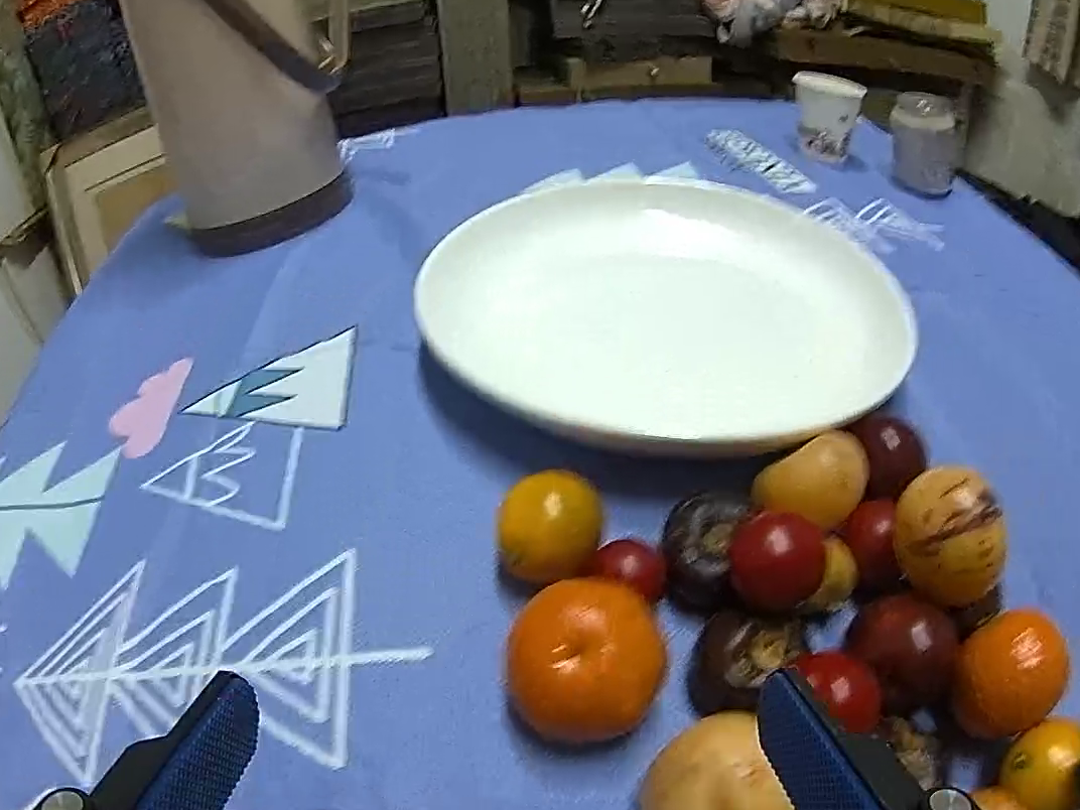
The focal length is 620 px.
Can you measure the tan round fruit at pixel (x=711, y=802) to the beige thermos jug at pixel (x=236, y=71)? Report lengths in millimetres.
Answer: 524 mm
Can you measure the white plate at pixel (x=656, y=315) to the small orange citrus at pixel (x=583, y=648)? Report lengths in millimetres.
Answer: 217 mm
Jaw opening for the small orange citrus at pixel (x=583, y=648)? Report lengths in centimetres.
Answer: 4.5 cm
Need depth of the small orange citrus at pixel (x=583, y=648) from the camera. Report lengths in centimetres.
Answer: 16.2 cm
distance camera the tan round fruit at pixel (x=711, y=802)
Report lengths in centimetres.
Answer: 13.5 cm
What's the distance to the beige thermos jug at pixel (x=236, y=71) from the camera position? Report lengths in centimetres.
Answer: 35.4 cm
